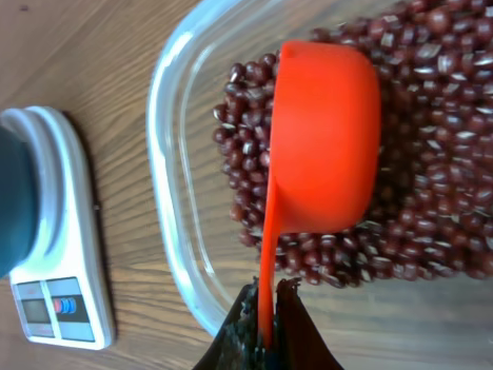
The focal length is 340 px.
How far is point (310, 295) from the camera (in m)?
0.17
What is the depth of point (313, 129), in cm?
9.2
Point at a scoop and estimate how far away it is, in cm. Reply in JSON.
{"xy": [326, 121], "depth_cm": 9.2}
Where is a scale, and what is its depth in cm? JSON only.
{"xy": [59, 289], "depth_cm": 29.2}
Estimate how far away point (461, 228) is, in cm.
10.6
